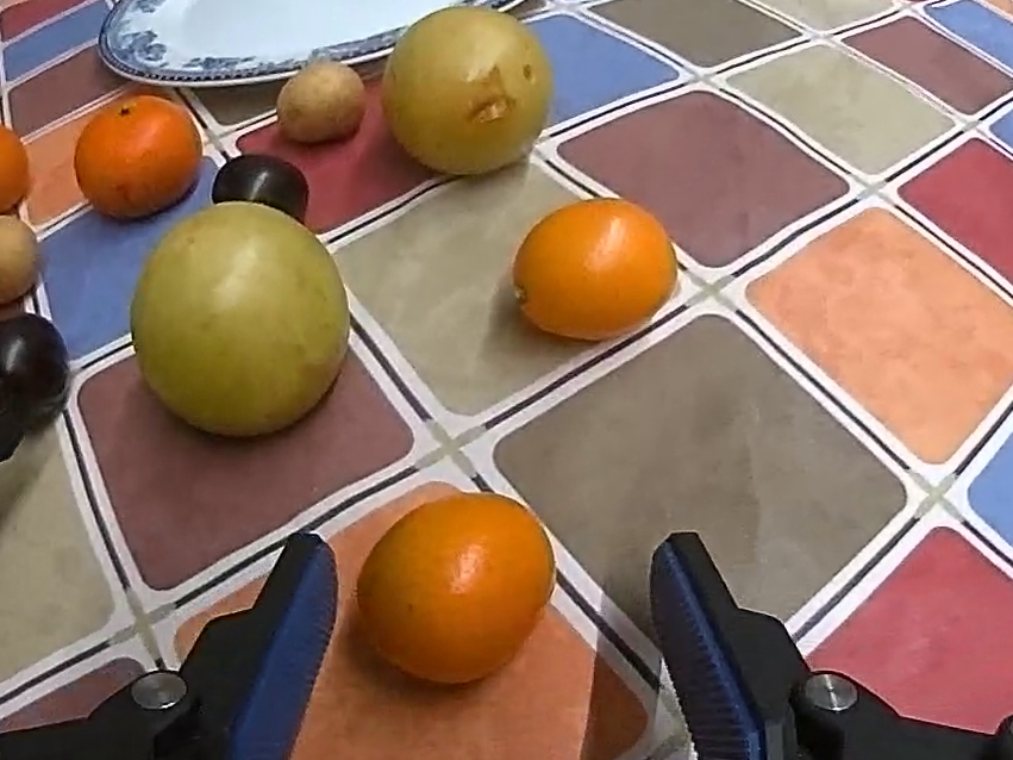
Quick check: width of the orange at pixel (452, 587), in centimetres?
It measures about 2.9cm.
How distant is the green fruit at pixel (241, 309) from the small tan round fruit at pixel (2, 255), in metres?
Around 0.106m.
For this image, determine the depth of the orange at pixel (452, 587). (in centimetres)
It's roughly 10.9cm from the lens.
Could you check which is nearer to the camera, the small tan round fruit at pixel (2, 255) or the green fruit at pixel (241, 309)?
I'd say the green fruit.
